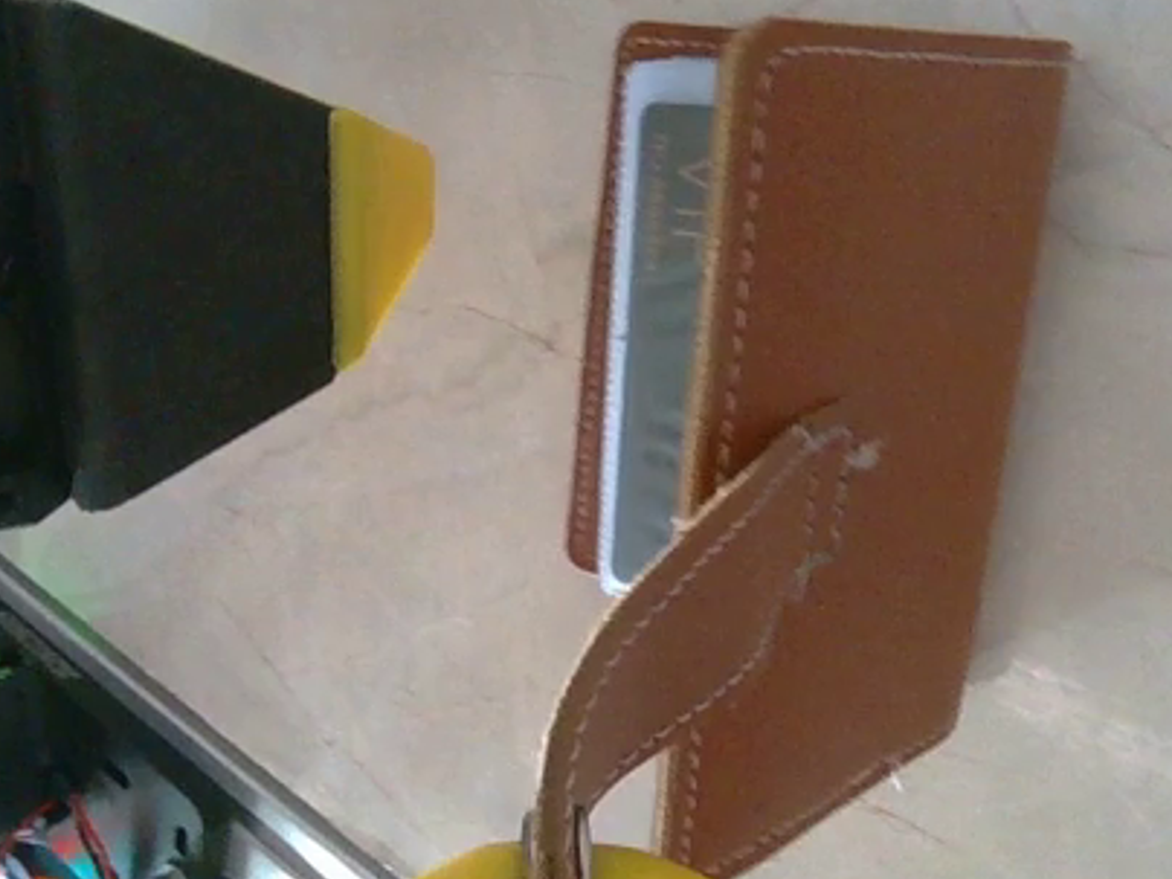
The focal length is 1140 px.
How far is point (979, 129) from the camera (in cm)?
14.9
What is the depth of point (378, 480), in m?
0.275
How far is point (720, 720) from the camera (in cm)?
14.2
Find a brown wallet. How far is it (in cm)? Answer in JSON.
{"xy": [793, 639], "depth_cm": 15.0}
